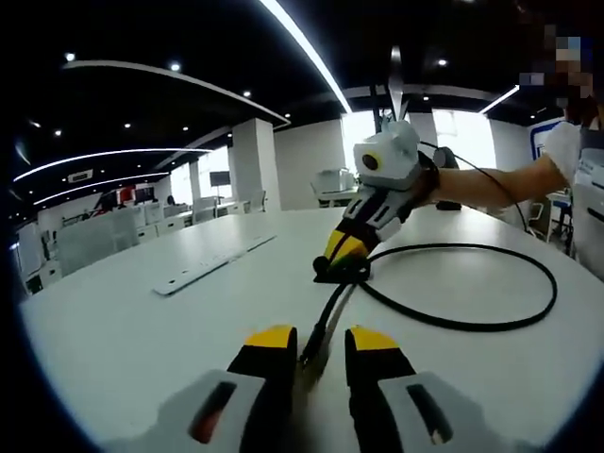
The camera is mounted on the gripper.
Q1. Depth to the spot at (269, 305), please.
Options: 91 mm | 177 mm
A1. 177 mm

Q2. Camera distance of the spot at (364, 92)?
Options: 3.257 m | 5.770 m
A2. 3.257 m

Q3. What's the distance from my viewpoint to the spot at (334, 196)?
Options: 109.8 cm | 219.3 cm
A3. 219.3 cm

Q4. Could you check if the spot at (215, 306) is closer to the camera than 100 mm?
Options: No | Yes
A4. No

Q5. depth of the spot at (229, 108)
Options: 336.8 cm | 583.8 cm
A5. 336.8 cm

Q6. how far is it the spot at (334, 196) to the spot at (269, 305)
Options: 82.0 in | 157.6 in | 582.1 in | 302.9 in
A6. 82.0 in

